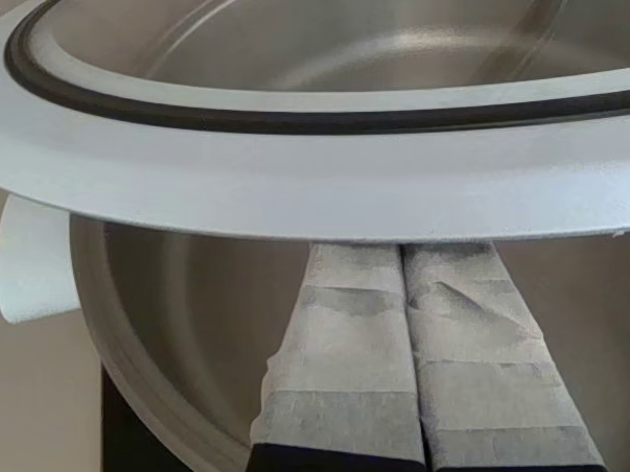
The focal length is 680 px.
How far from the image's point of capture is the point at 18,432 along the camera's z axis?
0.36 m

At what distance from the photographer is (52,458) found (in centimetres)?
34.7

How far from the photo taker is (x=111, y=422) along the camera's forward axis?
13.85 inches

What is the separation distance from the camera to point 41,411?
1.188 ft
